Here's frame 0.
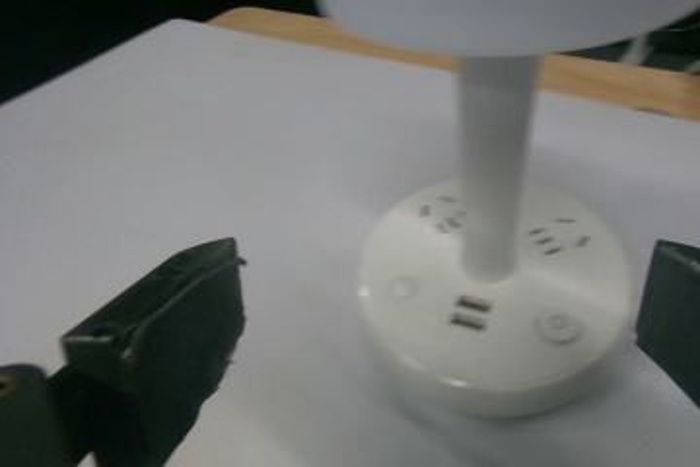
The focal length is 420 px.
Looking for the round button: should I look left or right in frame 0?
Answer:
right
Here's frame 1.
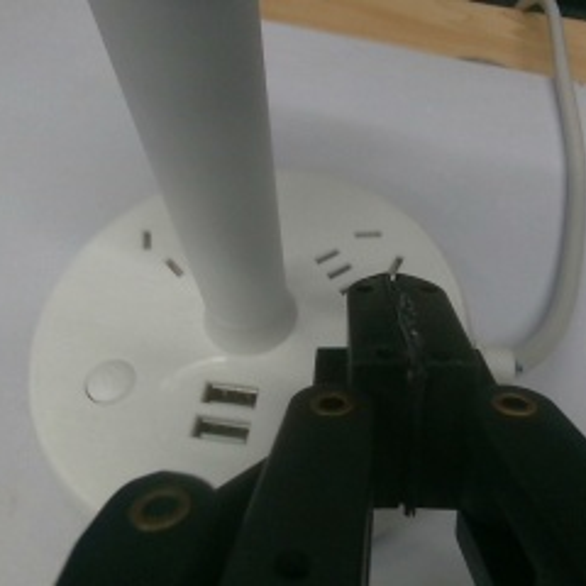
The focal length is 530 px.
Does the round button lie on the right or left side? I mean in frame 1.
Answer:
left
